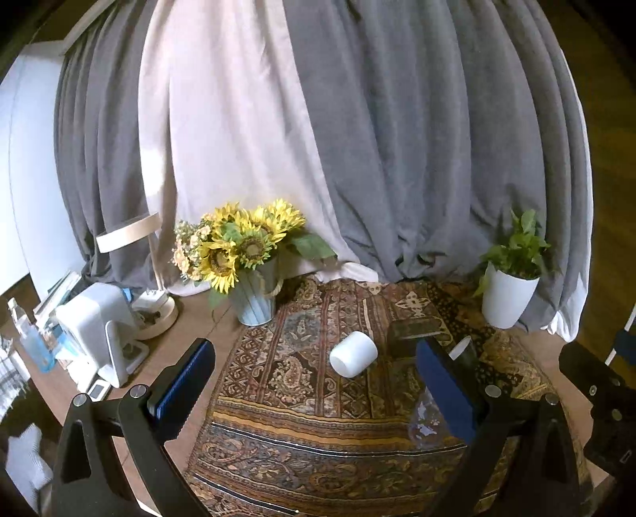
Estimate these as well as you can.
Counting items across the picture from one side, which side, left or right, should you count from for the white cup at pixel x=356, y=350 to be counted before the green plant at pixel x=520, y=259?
Left
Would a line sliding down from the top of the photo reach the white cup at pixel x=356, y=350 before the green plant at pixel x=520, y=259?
No
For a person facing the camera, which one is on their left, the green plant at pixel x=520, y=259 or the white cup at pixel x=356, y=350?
The green plant
